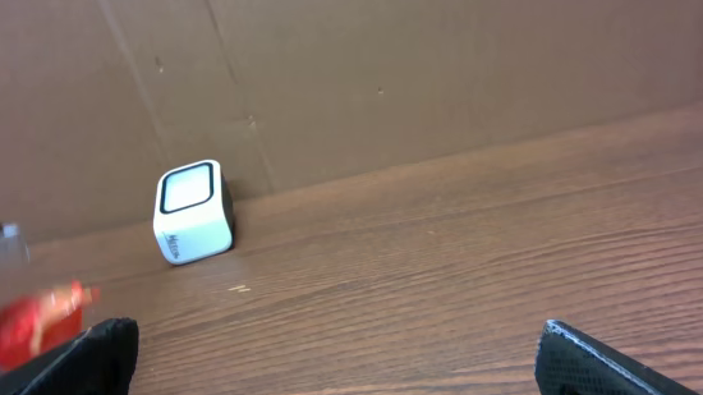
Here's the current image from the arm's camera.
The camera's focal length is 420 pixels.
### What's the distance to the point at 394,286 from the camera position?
394 mm

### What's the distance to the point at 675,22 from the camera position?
546 mm

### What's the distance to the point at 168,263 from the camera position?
532 mm

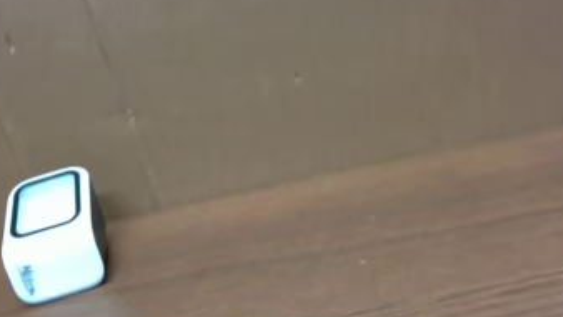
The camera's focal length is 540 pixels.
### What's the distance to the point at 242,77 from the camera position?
602 mm

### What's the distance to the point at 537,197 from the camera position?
494 mm

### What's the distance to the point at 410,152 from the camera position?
637 mm

